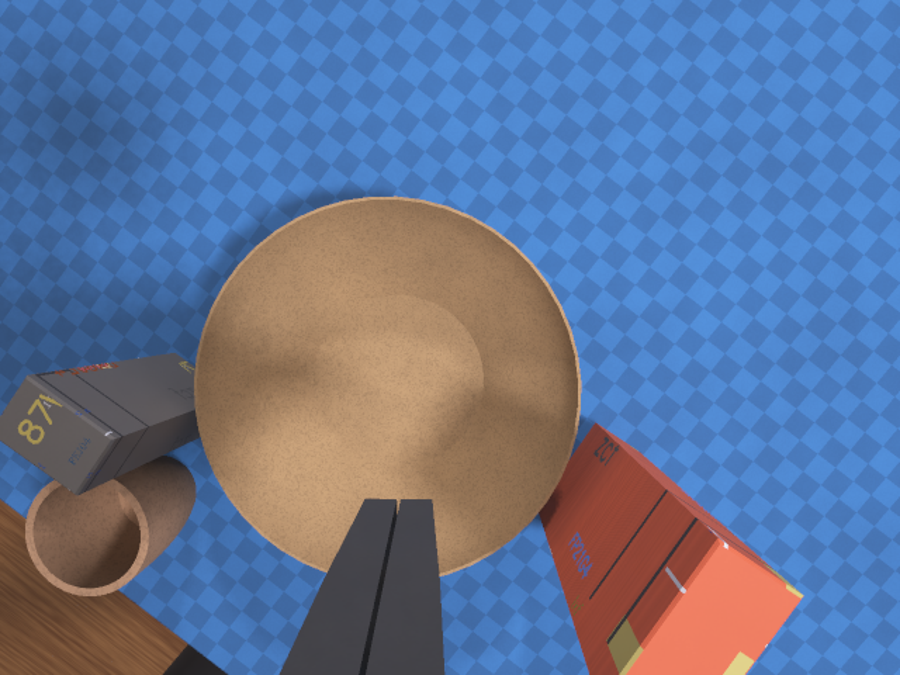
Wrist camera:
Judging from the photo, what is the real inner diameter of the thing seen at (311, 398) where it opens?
About 14.8 centimetres

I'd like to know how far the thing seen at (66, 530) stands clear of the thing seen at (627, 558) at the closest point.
About 15.3 centimetres

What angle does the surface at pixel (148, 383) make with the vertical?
About 0°

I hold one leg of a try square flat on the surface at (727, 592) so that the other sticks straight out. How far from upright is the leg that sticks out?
About 0°

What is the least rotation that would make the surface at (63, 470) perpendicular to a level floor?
About 90°

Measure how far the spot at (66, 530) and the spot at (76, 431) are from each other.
About 9.0 centimetres

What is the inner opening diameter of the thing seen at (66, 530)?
About 4.2 centimetres

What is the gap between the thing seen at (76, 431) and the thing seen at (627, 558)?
About 14.9 centimetres

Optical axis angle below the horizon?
About 86°

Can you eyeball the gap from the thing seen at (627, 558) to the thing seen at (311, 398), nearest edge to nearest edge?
About 1.0 centimetres

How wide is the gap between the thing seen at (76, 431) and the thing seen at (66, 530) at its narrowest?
About 1.2 centimetres

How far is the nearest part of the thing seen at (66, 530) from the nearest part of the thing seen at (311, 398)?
About 2.6 centimetres

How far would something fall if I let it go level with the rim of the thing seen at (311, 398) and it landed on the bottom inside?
About 4.0 centimetres

